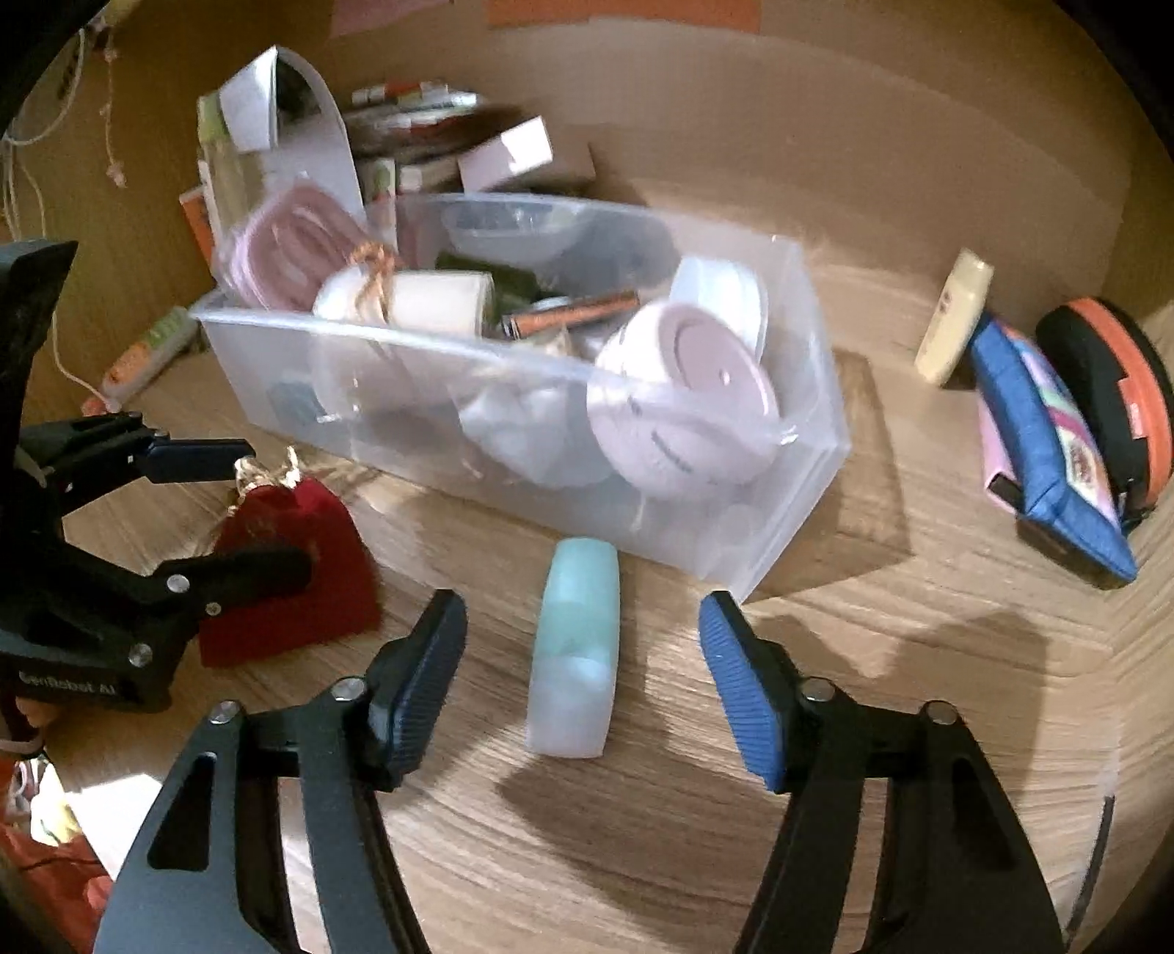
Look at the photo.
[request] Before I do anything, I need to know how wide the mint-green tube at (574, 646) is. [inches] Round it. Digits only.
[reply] 1
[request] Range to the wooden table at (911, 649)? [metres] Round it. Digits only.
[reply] 0.13
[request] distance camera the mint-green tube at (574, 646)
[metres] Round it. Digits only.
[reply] 0.12
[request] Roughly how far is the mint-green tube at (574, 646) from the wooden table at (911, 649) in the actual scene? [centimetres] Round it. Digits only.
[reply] 13
